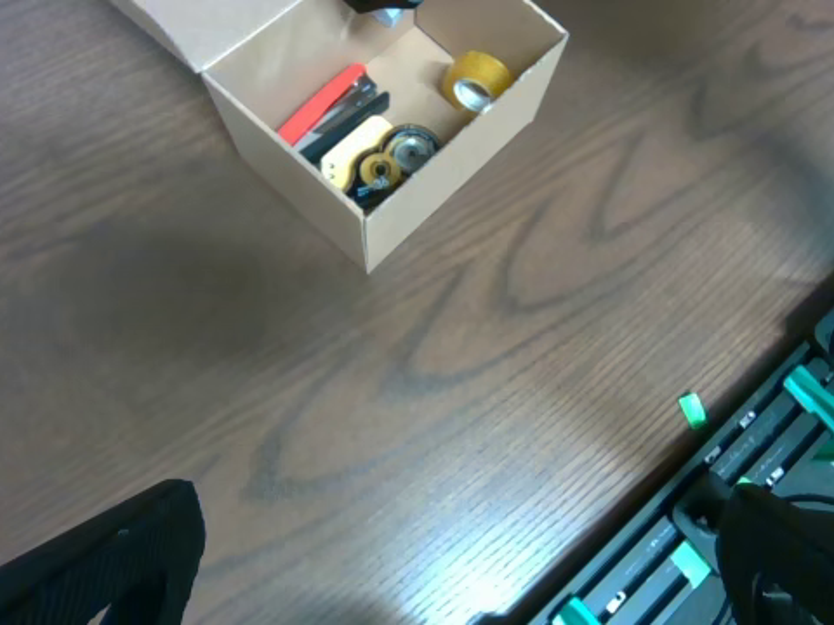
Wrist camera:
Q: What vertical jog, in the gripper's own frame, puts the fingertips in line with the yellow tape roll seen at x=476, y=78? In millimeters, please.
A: up by 45
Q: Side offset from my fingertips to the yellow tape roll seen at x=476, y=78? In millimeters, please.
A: right by 15
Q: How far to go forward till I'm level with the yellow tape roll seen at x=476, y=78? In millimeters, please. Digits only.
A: 374
